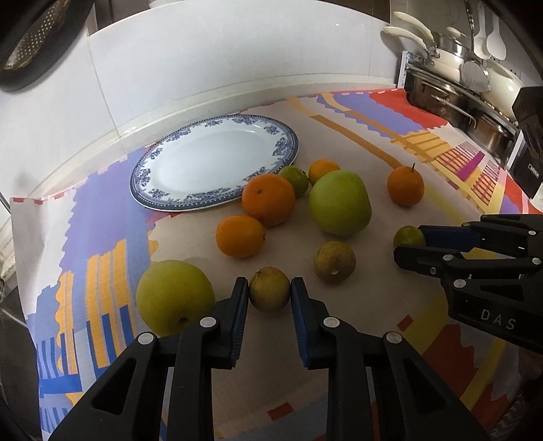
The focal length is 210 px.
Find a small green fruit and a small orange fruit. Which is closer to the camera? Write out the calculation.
Small green fruit: pixel (291, 173), depth ~ 17.7 cm
Small orange fruit: pixel (268, 198), depth ~ 15.1 cm
Depths: 15.1 < 17.7
Closer to the camera: small orange fruit
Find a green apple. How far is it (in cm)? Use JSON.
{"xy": [174, 293], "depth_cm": 9.7}
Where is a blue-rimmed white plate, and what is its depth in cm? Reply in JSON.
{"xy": [202, 166], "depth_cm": 23.4}
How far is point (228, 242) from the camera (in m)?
0.140
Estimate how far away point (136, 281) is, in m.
0.146
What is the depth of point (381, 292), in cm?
12.9
